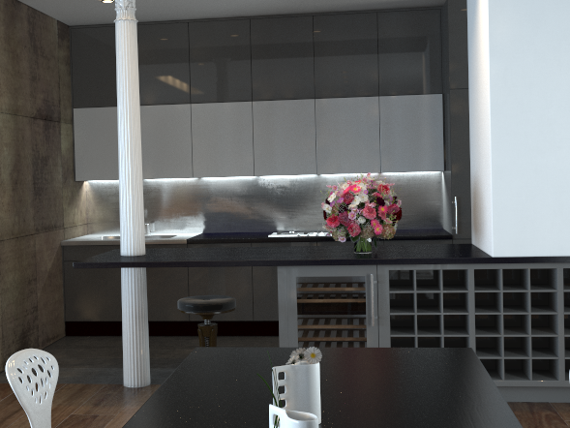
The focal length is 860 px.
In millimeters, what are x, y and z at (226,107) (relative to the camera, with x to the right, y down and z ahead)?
(-559, -1028, 8206)

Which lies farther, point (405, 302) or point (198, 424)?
point (405, 302)

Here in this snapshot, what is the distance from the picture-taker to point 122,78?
5.98 meters

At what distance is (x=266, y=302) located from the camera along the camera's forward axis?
7.85 metres

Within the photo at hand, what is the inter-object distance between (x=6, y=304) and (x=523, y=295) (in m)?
3.89

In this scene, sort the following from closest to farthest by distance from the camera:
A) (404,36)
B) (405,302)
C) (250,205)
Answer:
(405,302) → (404,36) → (250,205)

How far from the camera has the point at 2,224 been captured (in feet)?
21.8

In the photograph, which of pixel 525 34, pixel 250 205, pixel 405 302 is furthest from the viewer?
pixel 250 205

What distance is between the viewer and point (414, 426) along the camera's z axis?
260 centimetres

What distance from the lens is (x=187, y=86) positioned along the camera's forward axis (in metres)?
8.23

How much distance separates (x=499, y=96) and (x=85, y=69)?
445 cm

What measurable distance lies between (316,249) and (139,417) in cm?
359

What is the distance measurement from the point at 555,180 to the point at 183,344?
12.0 feet

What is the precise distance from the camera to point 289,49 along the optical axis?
8.13 metres

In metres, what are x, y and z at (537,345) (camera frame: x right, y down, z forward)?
(1.66, 0.86, 5.77)

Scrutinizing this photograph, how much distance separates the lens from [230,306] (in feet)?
18.0

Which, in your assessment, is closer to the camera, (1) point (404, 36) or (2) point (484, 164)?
(2) point (484, 164)

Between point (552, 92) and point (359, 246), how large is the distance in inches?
61.5

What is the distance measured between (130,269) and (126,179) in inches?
25.1

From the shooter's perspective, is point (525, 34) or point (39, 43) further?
point (39, 43)

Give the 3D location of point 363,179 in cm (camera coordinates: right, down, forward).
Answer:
(52, -23, 579)

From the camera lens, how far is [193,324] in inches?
312

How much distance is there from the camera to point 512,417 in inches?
105
